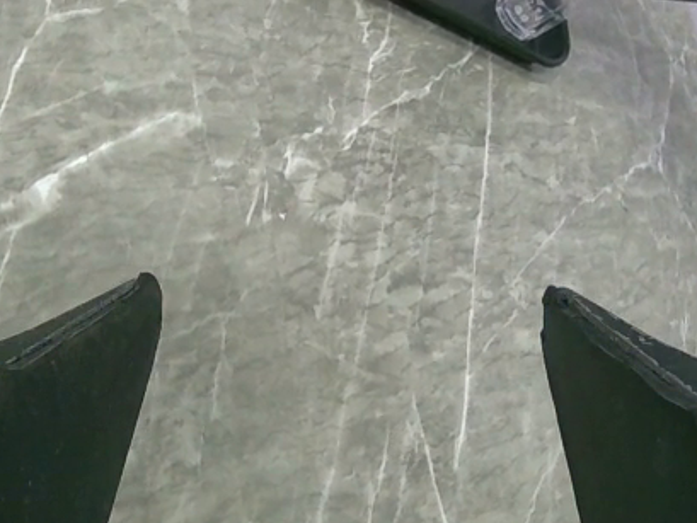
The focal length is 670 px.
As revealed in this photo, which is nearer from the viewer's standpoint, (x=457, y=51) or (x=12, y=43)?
(x=12, y=43)

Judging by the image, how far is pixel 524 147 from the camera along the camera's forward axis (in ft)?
1.669

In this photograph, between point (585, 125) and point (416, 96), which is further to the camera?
point (585, 125)

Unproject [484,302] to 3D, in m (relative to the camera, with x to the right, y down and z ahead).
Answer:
(0.089, 0.026, 0.436)

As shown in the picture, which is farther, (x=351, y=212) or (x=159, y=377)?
(x=351, y=212)

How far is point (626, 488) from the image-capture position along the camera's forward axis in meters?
0.100

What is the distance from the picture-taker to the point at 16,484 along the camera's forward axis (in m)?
0.096

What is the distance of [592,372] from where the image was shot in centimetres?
11.5

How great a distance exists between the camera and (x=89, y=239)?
0.314 meters

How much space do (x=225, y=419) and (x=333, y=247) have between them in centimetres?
11.5

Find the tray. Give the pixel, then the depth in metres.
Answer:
(430,4), 0.472 metres

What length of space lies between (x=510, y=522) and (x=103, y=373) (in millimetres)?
333

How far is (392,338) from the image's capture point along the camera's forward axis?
0.389 metres

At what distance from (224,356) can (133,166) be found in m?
0.105

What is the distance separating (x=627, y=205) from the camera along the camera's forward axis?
561mm

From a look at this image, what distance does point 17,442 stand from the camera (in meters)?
0.096

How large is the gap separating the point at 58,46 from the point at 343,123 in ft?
0.548

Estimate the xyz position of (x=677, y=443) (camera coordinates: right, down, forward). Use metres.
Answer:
(0.041, 0.023, 0.083)
